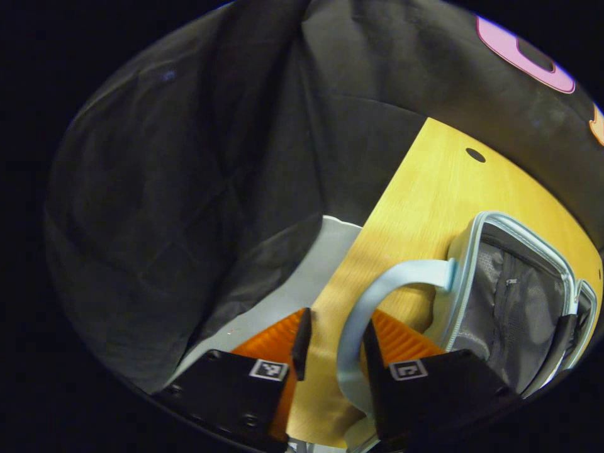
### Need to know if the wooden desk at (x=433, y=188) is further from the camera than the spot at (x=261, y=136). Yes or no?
no

